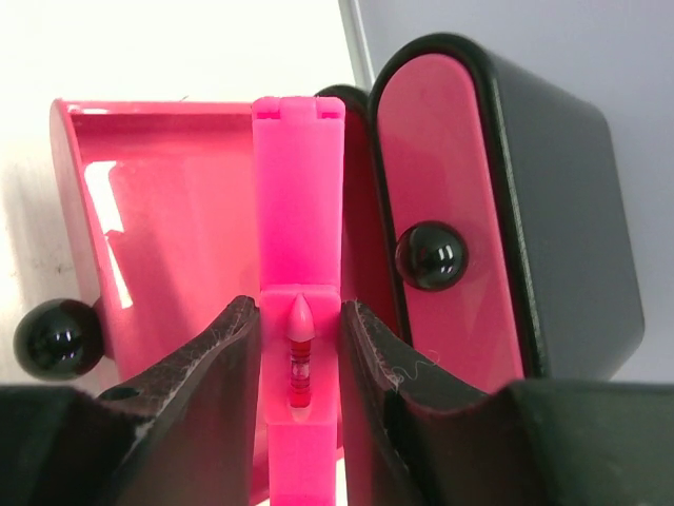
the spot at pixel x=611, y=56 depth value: 13.0in.
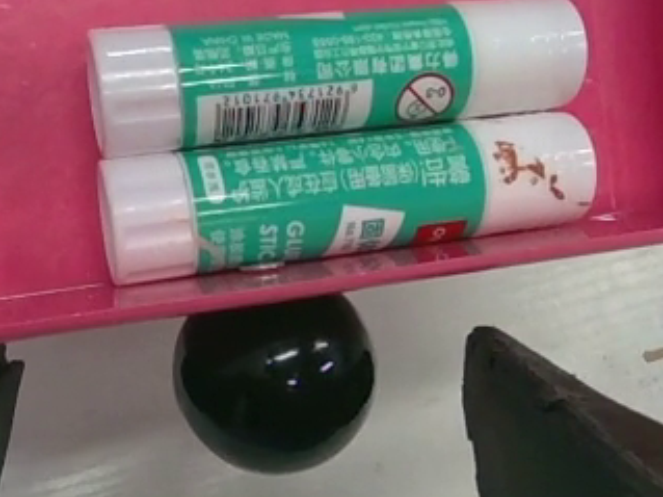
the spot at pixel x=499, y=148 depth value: 5.8in.
